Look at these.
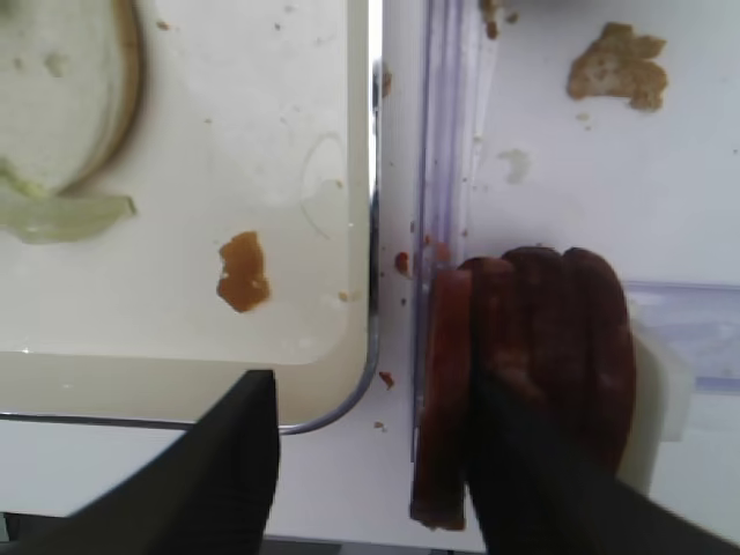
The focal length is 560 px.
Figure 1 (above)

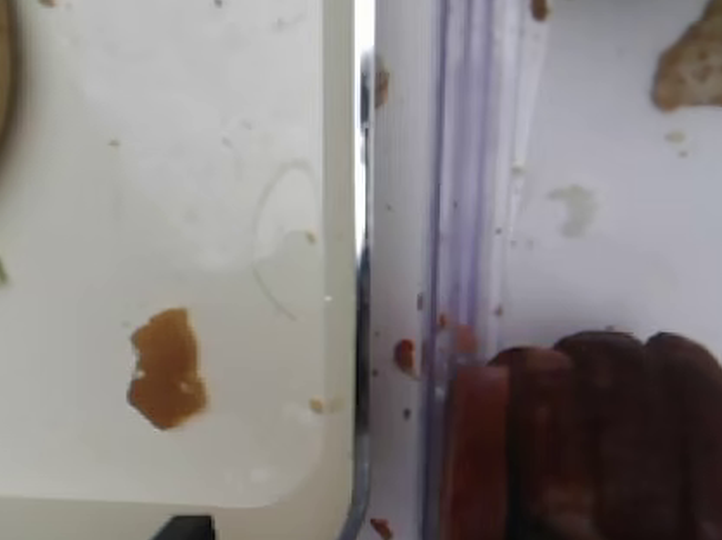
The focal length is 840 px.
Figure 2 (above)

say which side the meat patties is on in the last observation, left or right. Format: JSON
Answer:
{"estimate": "right"}
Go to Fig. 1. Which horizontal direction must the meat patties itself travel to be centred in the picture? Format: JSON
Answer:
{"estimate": "left"}
